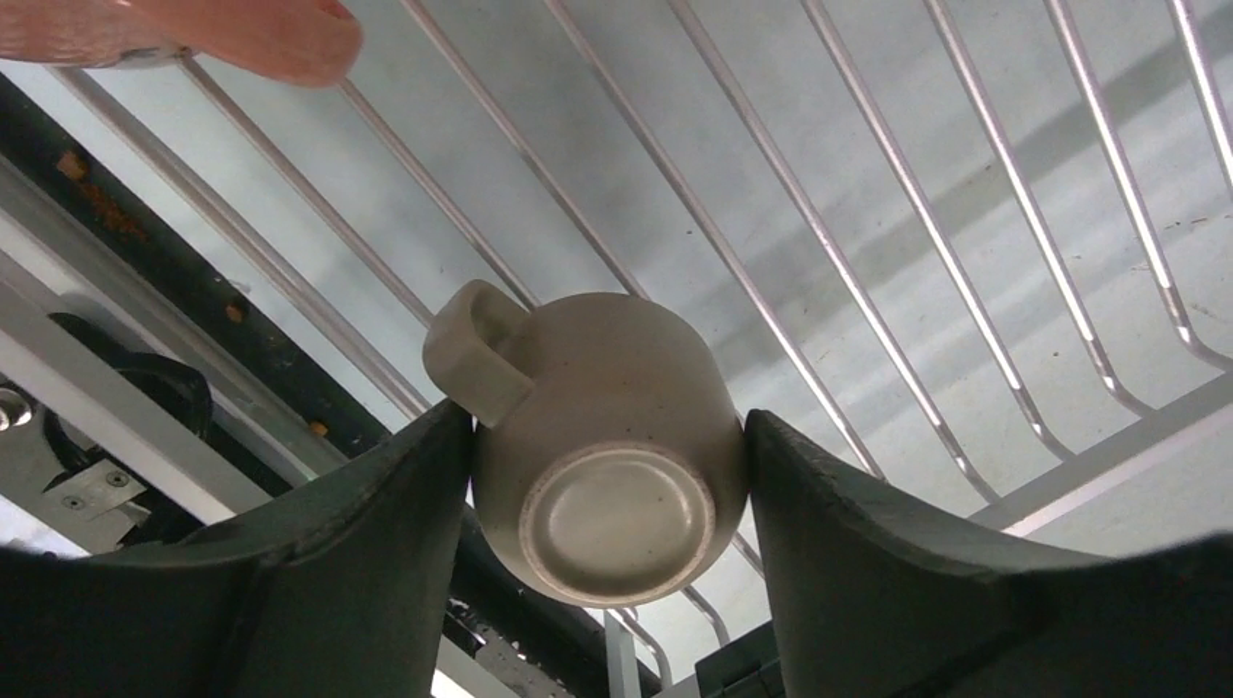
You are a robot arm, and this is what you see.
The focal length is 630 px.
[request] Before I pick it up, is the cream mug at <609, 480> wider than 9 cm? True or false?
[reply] false
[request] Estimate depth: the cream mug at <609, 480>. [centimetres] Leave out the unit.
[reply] 11.5
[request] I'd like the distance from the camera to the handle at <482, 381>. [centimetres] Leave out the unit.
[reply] 11.8
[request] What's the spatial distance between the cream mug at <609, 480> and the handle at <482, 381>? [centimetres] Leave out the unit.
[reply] 3.0
